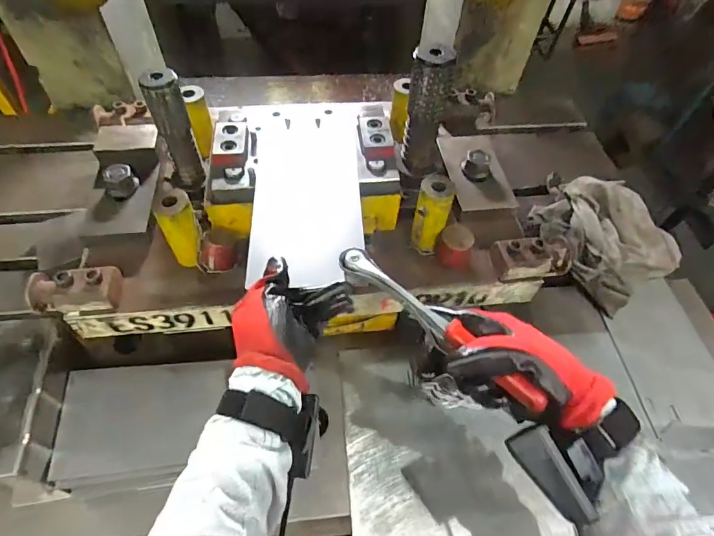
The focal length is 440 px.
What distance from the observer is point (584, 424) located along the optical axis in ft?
1.07

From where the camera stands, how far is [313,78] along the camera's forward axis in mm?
1439

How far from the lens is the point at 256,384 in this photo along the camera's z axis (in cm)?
33.5

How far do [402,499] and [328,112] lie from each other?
502 millimetres

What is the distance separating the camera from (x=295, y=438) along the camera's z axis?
36.0 centimetres

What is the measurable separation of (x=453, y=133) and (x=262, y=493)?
0.62 meters

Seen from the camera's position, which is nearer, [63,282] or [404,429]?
[63,282]

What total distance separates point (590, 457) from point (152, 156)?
0.61 metres

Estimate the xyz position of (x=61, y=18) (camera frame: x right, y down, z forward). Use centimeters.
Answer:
(-53.2, -45.0, 79.0)

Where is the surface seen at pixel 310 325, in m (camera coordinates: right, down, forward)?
(-0.045, 0.056, 0.422)

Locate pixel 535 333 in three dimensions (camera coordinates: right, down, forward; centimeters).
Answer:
(14.8, 5.4, 36.2)

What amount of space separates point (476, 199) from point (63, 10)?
798 mm

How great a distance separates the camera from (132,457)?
19.79 inches

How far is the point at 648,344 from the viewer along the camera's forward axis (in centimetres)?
65.6

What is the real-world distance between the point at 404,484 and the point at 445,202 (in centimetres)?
33.8

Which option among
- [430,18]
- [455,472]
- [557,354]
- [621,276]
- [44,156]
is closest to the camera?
[557,354]

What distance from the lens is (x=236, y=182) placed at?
50.8cm

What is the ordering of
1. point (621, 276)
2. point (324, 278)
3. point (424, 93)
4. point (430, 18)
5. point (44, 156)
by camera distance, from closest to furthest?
1. point (324, 278)
2. point (424, 93)
3. point (621, 276)
4. point (44, 156)
5. point (430, 18)

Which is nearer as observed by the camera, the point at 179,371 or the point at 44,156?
the point at 179,371

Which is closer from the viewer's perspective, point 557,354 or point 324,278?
point 557,354

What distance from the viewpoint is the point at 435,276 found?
0.56m

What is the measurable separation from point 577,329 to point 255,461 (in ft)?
1.84

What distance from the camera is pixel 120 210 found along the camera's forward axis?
57.0cm
